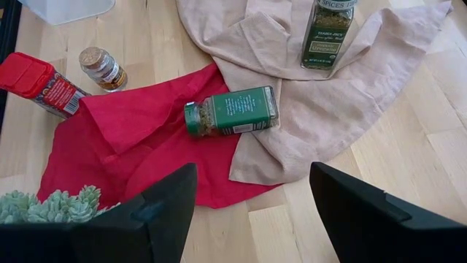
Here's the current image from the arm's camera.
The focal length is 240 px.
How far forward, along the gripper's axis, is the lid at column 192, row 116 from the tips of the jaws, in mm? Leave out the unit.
176
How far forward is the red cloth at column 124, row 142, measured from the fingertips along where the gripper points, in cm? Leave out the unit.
16.6
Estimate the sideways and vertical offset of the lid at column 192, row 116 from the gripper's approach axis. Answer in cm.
5.9 to the left, 2.7 down
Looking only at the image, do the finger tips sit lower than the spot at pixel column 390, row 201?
no
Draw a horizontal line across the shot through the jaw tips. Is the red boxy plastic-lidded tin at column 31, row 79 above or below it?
above
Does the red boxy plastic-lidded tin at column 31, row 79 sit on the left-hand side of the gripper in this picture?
yes
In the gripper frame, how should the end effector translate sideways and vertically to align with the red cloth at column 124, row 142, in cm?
14.1 to the left, 5.7 down
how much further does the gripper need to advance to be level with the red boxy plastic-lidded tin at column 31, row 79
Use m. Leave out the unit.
0.179
